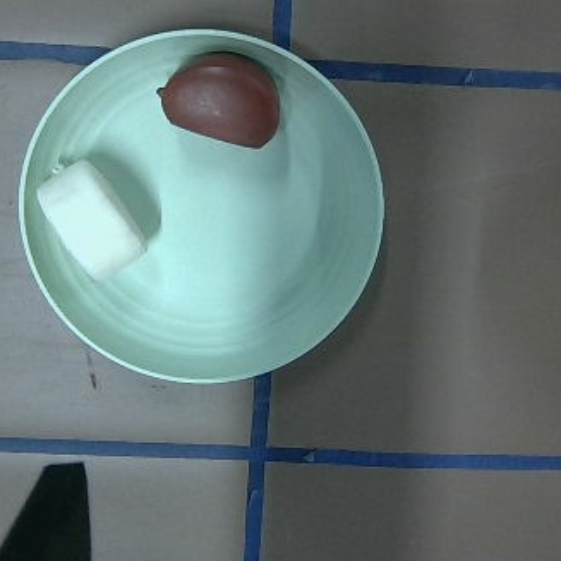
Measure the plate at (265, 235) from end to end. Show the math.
Actual size ≈ 19.9 cm
Edges: (19, 205), (383, 205)
Apparent size = 383 − 19 = 364 px
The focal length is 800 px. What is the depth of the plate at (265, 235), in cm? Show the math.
Distance = focal length × actual size / apparent size = 800 × 19.9 / 364 = 43.7 cm
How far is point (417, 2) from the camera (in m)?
0.44
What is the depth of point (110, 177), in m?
0.45
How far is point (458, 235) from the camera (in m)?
0.47
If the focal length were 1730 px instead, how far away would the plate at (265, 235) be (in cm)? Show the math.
Distance = focal length × actual size / apparent size = 1730 × 19.9 / 364 = 94.6 cm
